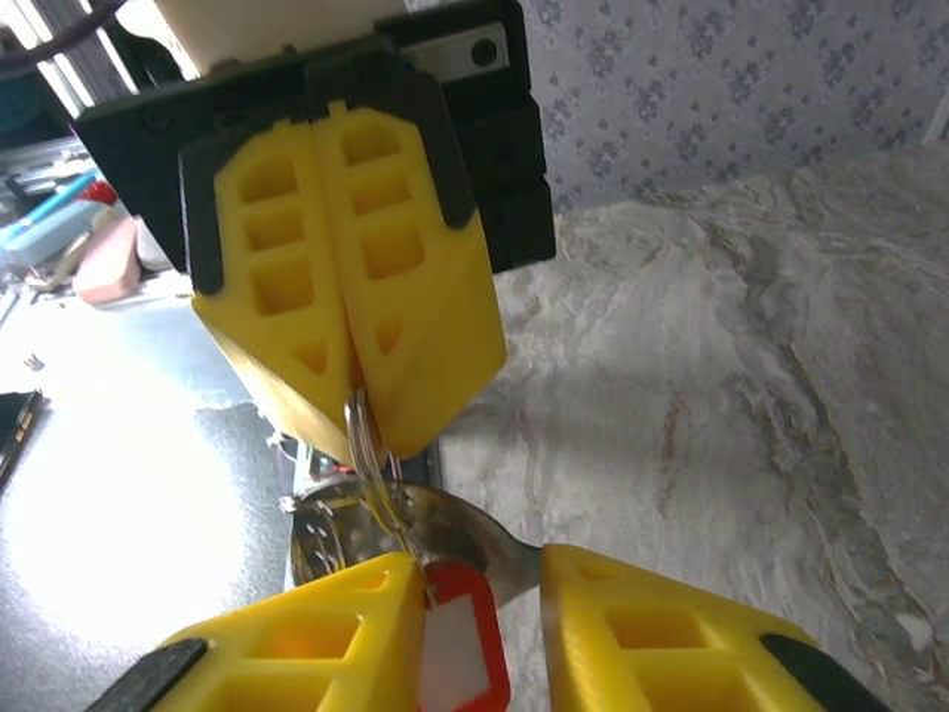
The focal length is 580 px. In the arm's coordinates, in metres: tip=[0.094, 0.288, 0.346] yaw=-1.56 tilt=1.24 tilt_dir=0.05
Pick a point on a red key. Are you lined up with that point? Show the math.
Red key: pixel (457, 660)
Going straight down, the gripper lands at: (483, 577)
Gap right in the picture: about -0.005 m
Gap up in the picture: about -0.010 m
Picture right, in the arm's axes = (cos(yaw), sin(yaw)) = (cos(-1.56), sin(-1.56)) = (0.011, -1.000)
Picture up, in the arm's axes = (-sin(yaw), cos(yaw)) = (1.000, 0.011)
Move = gap right * picture right + gap up * picture up = -0.005 * (0.011, -1.000) + (-0.010) * (1.000, 0.011) = (-0.010, 0.005) m
Target = tip + move = (0.094, 0.288) + (-0.010, 0.005) = (0.084, 0.293) m
Distance to move = sqrt((-0.010)^2 + 0.005^2) = 0.011 m
Lined up (within 0.02 m)? 0.011 < 0.02, so yes
